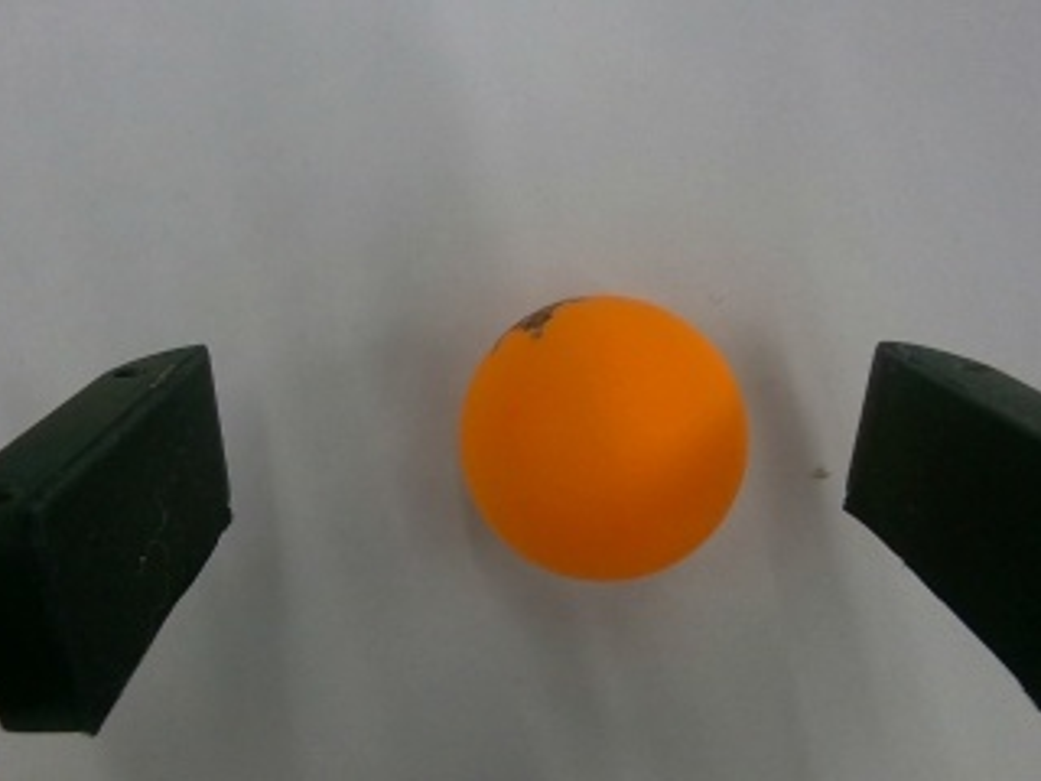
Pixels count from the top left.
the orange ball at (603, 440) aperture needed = 1.5 in.
